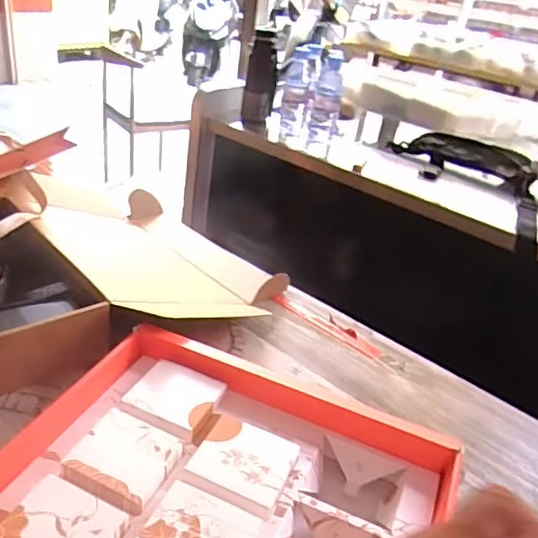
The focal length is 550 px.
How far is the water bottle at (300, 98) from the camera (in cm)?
129.2
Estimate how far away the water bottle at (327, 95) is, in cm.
125.5
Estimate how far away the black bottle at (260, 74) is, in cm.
135.1
